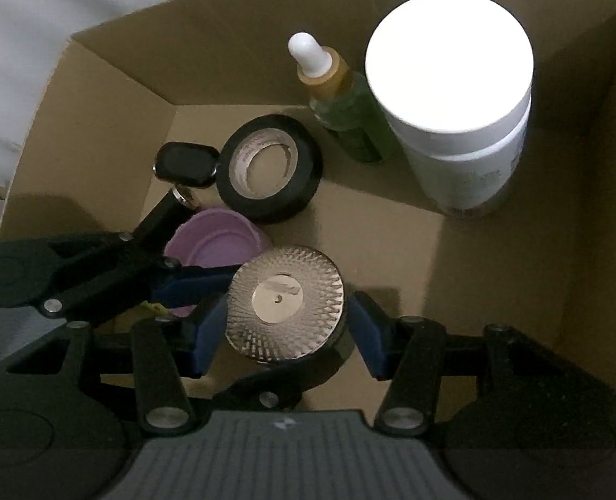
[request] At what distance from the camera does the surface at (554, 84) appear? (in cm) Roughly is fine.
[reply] 14 centimeters
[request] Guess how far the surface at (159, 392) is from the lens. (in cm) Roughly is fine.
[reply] 6 centimeters
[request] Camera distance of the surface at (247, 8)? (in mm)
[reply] 154 millimeters
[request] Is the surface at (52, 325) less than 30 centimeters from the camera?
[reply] Yes
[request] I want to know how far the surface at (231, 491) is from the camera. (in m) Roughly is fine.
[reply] 0.05 meters
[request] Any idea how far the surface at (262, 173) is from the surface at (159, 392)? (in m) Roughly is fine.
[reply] 0.19 meters
